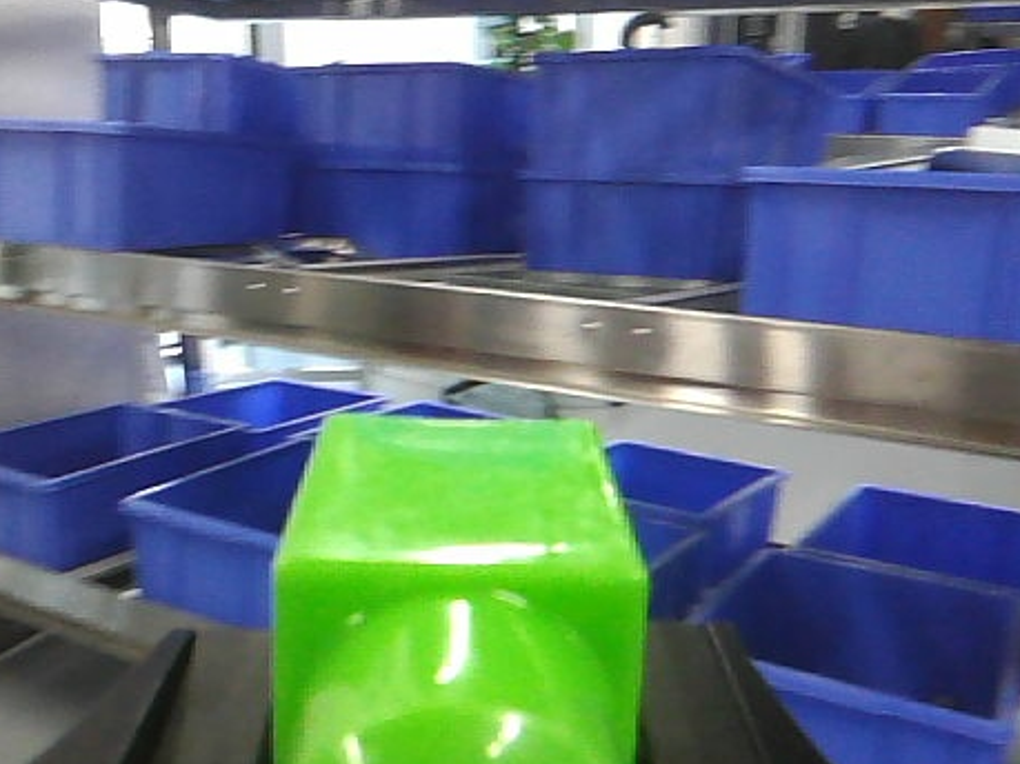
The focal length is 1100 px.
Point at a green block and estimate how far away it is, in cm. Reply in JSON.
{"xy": [450, 571], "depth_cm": 9.3}
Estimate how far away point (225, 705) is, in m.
0.105
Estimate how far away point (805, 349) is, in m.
1.075
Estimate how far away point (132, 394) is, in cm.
247.0
